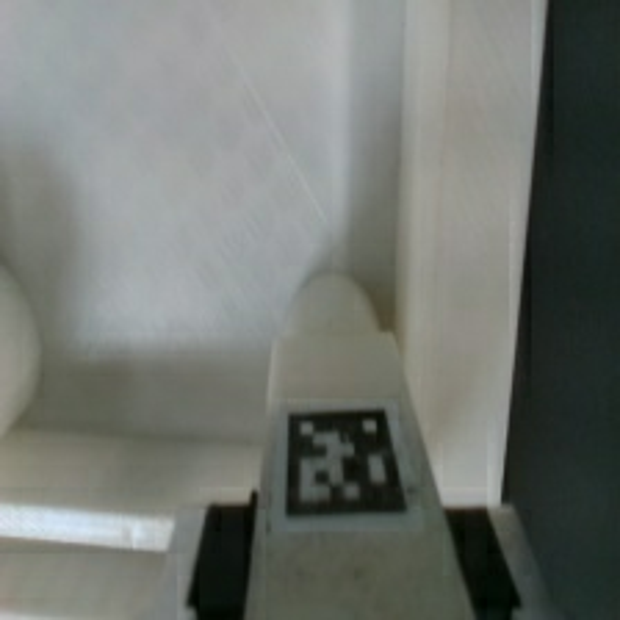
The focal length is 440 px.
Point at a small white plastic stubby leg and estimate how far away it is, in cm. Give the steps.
Position in the image: (333, 305)
Edge pixels: (292, 304), (369, 304)
Size in pixels = 369 − 292 = 77 px
Real size ≈ 2.4 cm
Depth = focal length × real size ÷ size in pixels = 440 × 2.4 ÷ 77 = 13.7 cm
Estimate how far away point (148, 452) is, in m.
0.14
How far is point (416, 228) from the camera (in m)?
0.11
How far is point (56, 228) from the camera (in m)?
0.14
